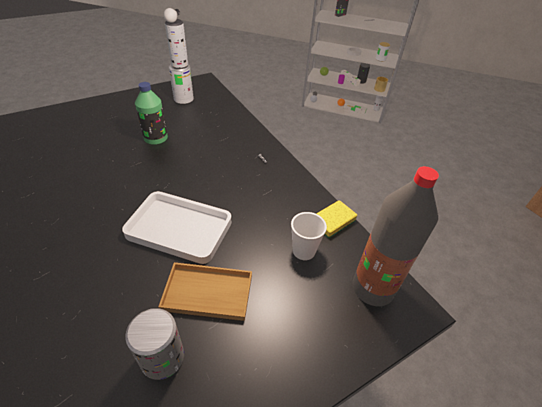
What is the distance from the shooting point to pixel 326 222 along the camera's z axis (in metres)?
0.826

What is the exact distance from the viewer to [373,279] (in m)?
0.655

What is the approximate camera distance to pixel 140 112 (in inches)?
38.24

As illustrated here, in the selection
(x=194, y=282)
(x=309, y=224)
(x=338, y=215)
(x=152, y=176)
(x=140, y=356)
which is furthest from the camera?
(x=152, y=176)

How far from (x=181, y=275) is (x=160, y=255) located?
0.075m

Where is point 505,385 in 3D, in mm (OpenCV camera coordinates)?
(948, 736, 1431)

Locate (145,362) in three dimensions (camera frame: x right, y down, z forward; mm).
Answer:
(-190, 240, 535)

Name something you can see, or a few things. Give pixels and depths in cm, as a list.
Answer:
- can [177, 43]: 106.8 cm
- bulb [171, 15]: 100.8 cm
- cup [307, 229]: 78.4 cm
- tray [207, 292]: 70.7 cm

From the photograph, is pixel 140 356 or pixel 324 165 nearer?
pixel 140 356

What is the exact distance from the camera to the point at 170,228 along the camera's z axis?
0.818 m

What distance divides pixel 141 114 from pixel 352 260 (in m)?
0.682

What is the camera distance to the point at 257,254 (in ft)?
2.566

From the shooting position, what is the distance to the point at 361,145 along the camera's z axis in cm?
255.0

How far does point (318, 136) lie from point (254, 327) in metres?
2.104

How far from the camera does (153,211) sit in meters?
0.852

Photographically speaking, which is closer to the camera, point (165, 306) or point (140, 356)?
point (140, 356)

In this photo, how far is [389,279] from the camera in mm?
638

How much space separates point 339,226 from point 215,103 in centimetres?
66.7
